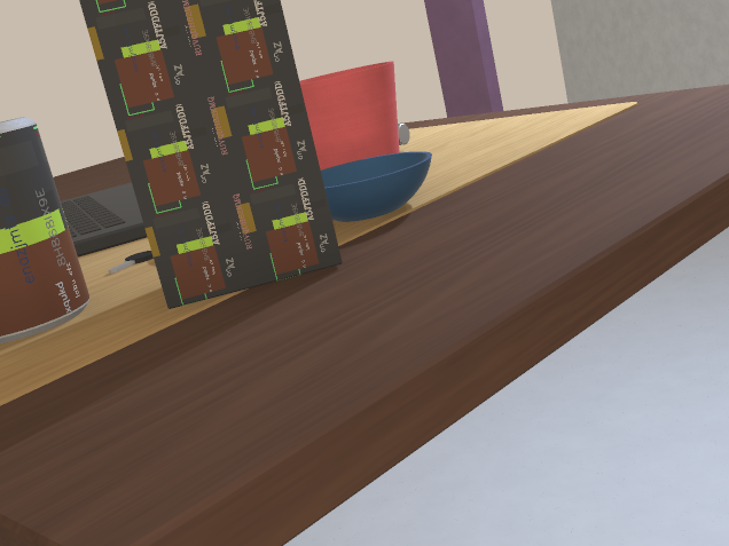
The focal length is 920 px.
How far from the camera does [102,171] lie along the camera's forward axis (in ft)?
4.499

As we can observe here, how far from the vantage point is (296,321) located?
0.411m

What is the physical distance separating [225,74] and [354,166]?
199mm

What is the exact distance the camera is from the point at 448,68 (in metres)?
2.048

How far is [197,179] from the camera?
462 millimetres

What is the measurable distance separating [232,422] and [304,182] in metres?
0.187

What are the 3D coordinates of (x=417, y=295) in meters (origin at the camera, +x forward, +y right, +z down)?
(0.407, 0.024, 0.010)

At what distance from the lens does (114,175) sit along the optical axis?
49.68 inches

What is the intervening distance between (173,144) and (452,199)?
205 millimetres

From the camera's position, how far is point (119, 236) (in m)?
0.693

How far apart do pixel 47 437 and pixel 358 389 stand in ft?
0.388

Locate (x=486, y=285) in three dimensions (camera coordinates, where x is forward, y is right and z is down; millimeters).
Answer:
(399, 53, 5)

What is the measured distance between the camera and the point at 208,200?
46.5 centimetres

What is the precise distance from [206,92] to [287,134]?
45 mm

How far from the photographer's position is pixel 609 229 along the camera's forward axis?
1.449ft

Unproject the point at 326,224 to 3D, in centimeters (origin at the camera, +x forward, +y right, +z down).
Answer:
(47.9, -2.0, -2.5)

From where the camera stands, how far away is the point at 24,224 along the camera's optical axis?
1.556 ft
